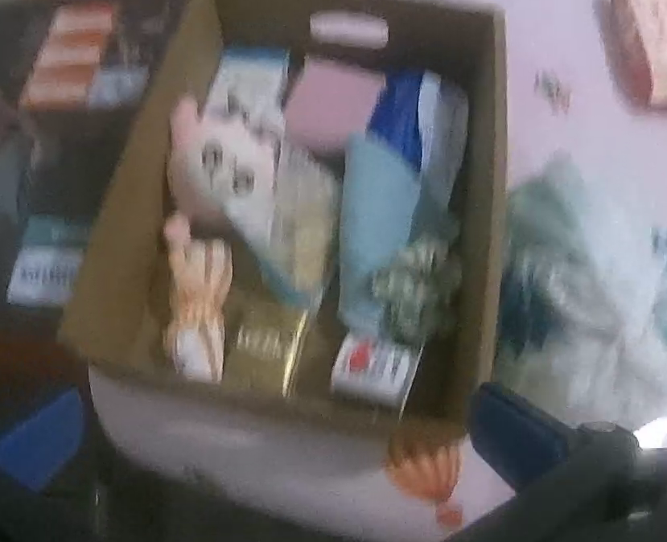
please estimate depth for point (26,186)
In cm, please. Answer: 62.2 centimetres
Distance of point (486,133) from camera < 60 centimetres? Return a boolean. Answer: true
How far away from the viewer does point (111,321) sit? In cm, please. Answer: 44.9 centimetres
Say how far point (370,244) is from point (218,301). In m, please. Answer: 0.134 metres
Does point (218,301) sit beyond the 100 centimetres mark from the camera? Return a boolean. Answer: false
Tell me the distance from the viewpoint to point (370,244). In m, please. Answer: 0.481 metres
